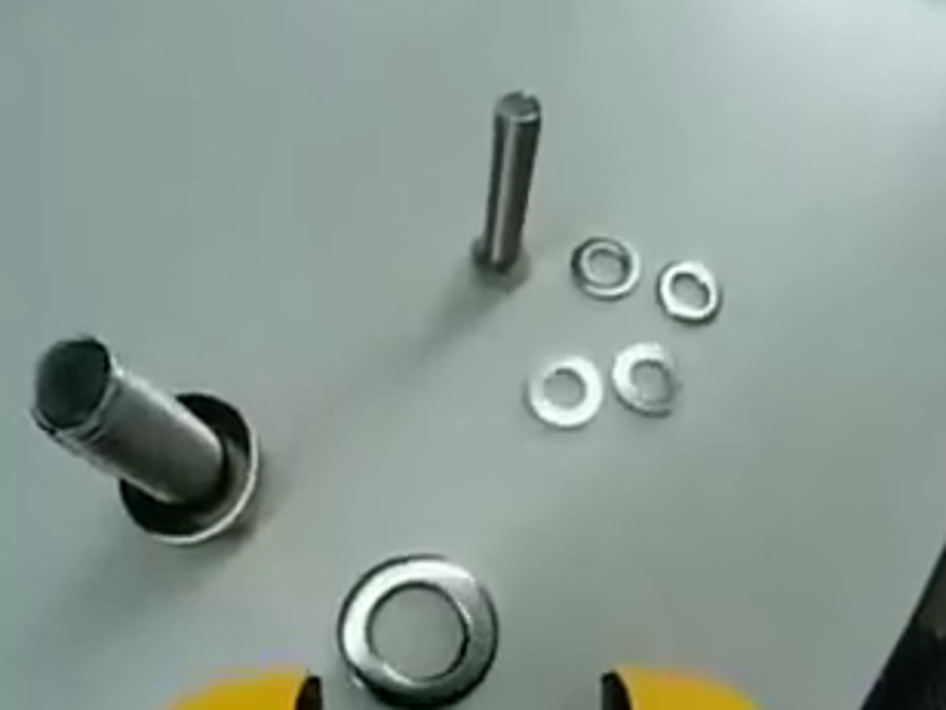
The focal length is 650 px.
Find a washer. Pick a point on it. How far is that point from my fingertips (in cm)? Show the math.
Where the fingertips would meet: pixel (438, 643), depth ≈ 12.4 cm
Washer: pixel (413, 693), depth ≈ 13.8 cm
Ahead = object depth − fingertip depth = 13.8 − 12.4 = 1.4 cm
Right of the fingertips ≈ -0.6 cm
Down from the fingertips ≈ 1.8 cm
Total distance = √(ahead² + right² + down²) = √(1.4² + (-0.6)² + 1.8²) = 2.4 cm
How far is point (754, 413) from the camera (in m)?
0.163
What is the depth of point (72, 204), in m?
0.189
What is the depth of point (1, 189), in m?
0.194
